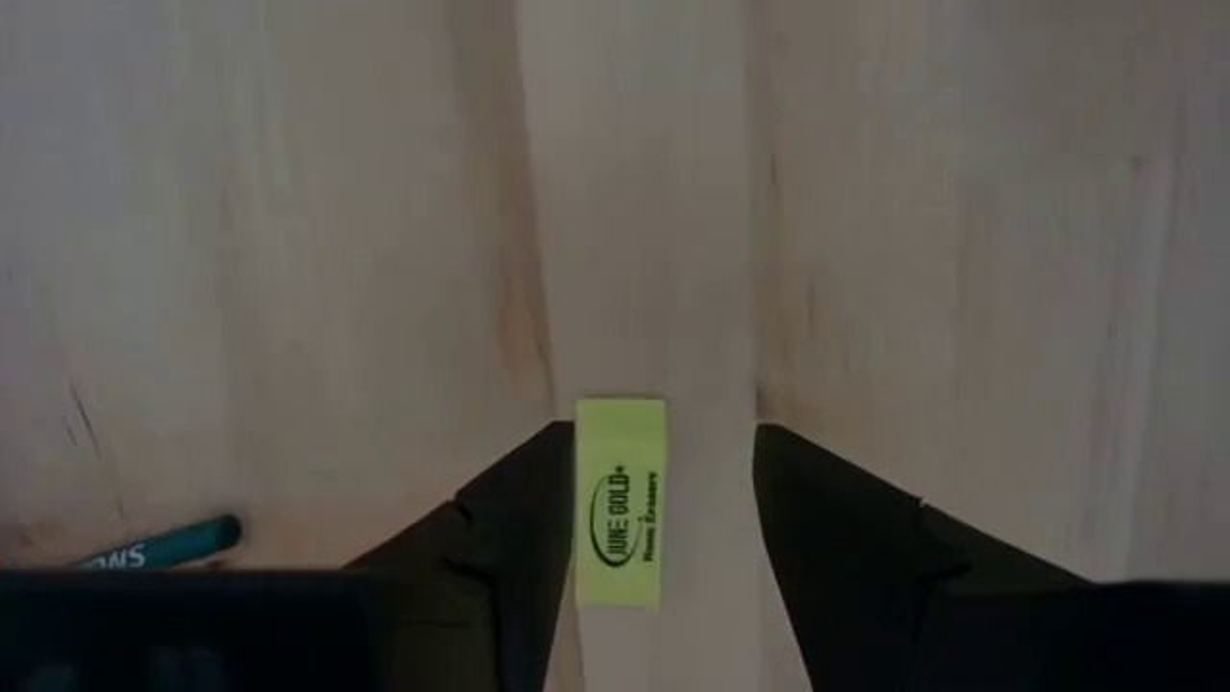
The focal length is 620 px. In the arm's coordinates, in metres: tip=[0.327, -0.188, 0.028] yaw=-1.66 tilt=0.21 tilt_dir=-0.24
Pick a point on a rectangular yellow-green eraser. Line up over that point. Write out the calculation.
Rectangular yellow-green eraser: pixel (621, 423)
Where the gripper would land: (657, 412)
Offset right in the picture ≈ -0.009 m
Offset up in the picture ≈ -0.003 m
Picture right, in the arm's axes = (cos(yaw), sin(yaw)) = (cos(-1.66), sin(-1.66)) = (-0.089, -0.996)
Picture up, in the arm's axes = (-sin(yaw), cos(yaw)) = (0.996, -0.089)
Move = offset right × picture right + offset up × picture up = -0.009 × (-0.089, -0.996) + (-0.003) × (0.996, -0.089) = (-0.002, 0.009) m
New position = tip + move = (0.327, -0.188) + (-0.002, 0.009) = (0.325, -0.179) m
Distance to move = √((-0.002)² + 0.009²) = 0.009 m
Lined up before moving (within 0.02 m)? 0.009 < 0.02, so yes
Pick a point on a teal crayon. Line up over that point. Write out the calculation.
Teal crayon: pixel (181, 546)
Where the gripper would land: (657, 412)
Offset right in the picture ≈ -0.111 m
Offset up in the picture ≈ -0.030 m
Picture right, in the arm's axes = (cos(yaw), sin(yaw)) = (cos(-1.66), sin(-1.66)) = (-0.089, -0.996)
Picture up, in the arm's axes = (-sin(yaw), cos(yaw)) = (0.996, -0.089)
Move = offset right × picture right + offset up × picture up = -0.111 × (-0.089, -0.996) + (-0.030) × (0.996, -0.089) = (-0.020, 0.113) m
New position = tip + move = (0.327, -0.188) + (-0.020, 0.113) = (0.307, -0.075) m
Distance to move = √((-0.020)² + 0.113²) = 0.115 m
Lined up before moving (within 0.02 m)? 0.115 ≥ 0.02, so no
